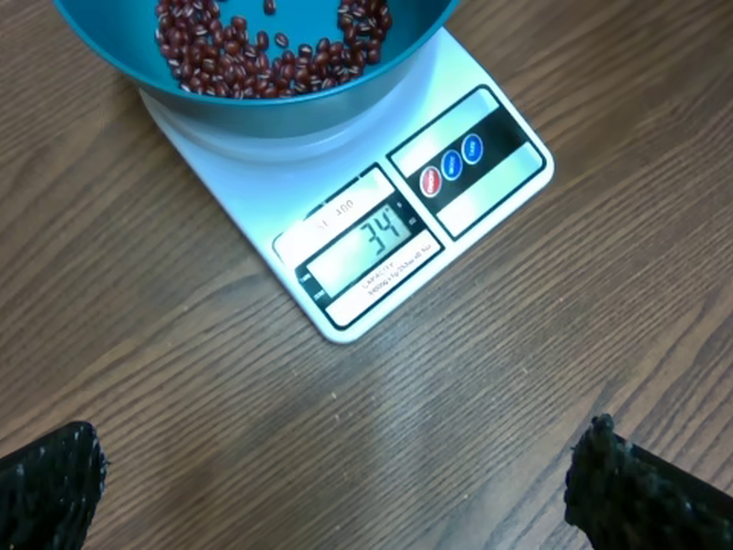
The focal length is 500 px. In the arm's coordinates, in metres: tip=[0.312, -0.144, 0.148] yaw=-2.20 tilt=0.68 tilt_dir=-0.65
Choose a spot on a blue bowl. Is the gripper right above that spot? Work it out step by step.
Blue bowl: pixel (115, 23)
Going straight down, the gripper lands at: (338, 412)
Offset right in the picture ~ -0.095 m
Offset up in the picture ~ 0.159 m
Picture right, in the arm's axes = (cos(yaw), sin(yaw)) = (cos(-2.20), sin(-2.20)) = (-0.589, -0.808)
Picture up, in the arm's axes = (-sin(yaw), cos(yaw)) = (0.808, -0.589)
Move = offset right * picture right + offset up * picture up = -0.095 * (-0.589, -0.808) + 0.159 * (0.808, -0.589) = (0.184, -0.017) m
New position = tip + move = (0.312, -0.144) + (0.184, -0.017) = (0.496, -0.161) m
Distance to move = sqrt(0.184**2 + (-0.017)**2) = 0.185 m
Lined up (within 0.02 m)? 0.185 >= 0.02, so no
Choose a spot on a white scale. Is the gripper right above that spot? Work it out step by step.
White scale: pixel (362, 200)
Going straight down, the gripper lands at: (338, 412)
Offset right in the picture ~ 0.011 m
Offset up in the picture ~ 0.102 m
Picture right, in the arm's axes = (cos(yaw), sin(yaw)) = (cos(-2.20), sin(-2.20)) = (-0.589, -0.808)
Picture up, in the arm's axes = (-sin(yaw), cos(yaw)) = (0.808, -0.589)
Move = offset right * picture right + offset up * picture up = 0.011 * (-0.589, -0.808) + 0.102 * (0.808, -0.589) = (0.076, -0.069) m
New position = tip + move = (0.312, -0.144) + (0.076, -0.069) = (0.388, -0.213) m
Distance to move = sqrt(0.076**2 + (-0.069)**2) = 0.103 m
Lined up (within 0.02 m)? 0.103 >= 0.02, so no
